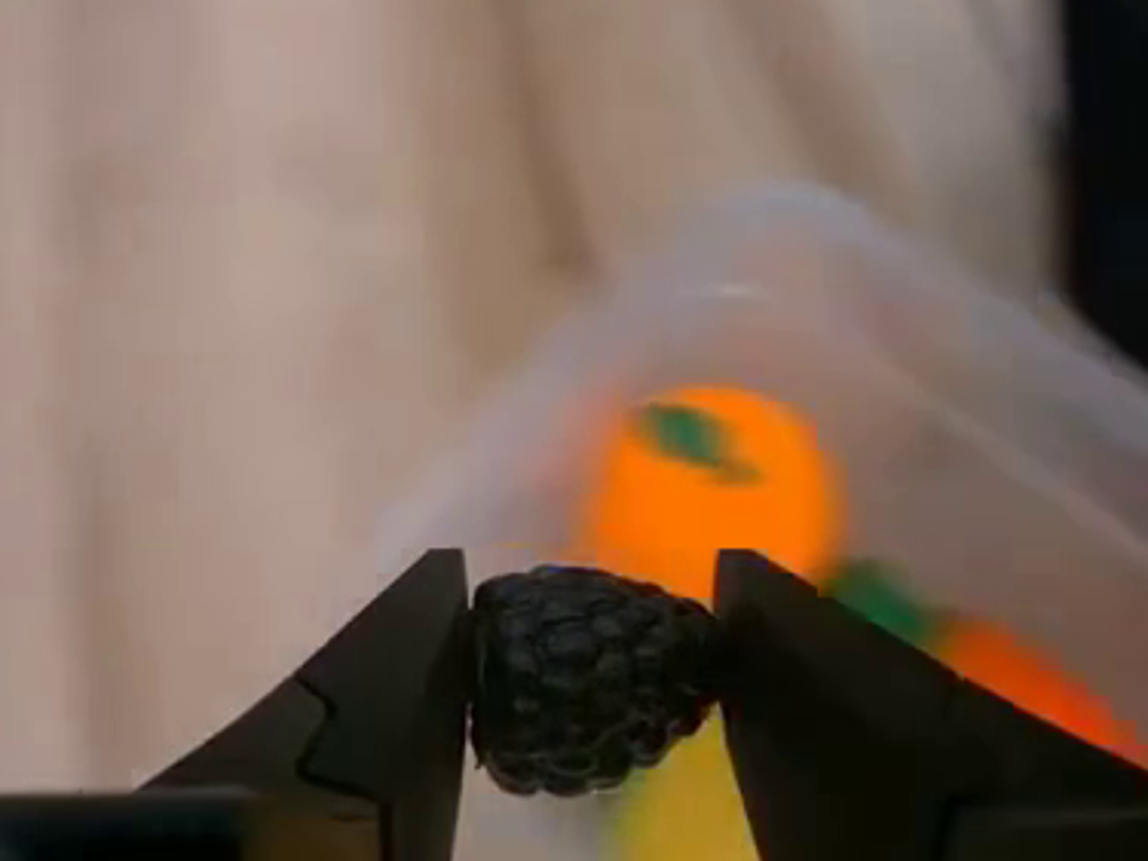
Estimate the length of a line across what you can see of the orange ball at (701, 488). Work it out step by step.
Actual size: about 5.0 cm
Edges: (603, 456), (841, 535)
Size in pixels = sqrt((841 - 603)^2 + (535 - 456)^2) = 251 px
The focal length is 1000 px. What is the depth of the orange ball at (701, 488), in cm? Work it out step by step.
Distance from the camera = focal length * actual size / size in pixels = 1000 * 5.0 / 251 = 19.9 cm
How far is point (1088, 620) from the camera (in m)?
0.248
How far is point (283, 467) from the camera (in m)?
0.246
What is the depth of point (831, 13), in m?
0.315
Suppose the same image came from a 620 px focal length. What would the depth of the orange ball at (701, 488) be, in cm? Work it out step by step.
Distance from the camera = focal length * actual size / size in pixels = 620 * 5.0 / 251 = 12.4 cm
